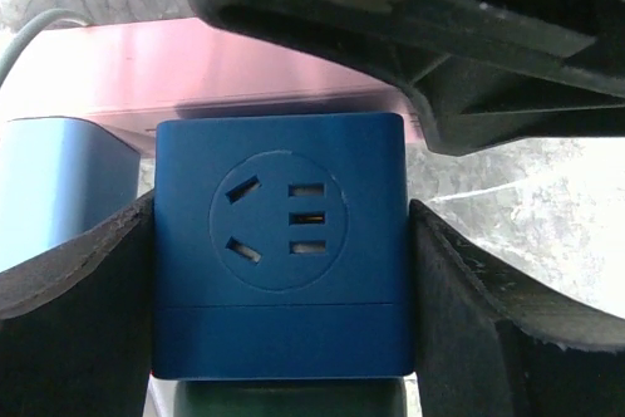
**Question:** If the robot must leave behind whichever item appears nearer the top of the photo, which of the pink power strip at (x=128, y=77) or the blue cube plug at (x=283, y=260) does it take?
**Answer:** the blue cube plug

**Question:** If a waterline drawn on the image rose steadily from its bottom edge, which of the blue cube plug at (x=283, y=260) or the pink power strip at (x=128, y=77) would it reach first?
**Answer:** the blue cube plug

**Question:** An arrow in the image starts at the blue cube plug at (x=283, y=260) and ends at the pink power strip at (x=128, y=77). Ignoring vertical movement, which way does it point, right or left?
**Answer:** left

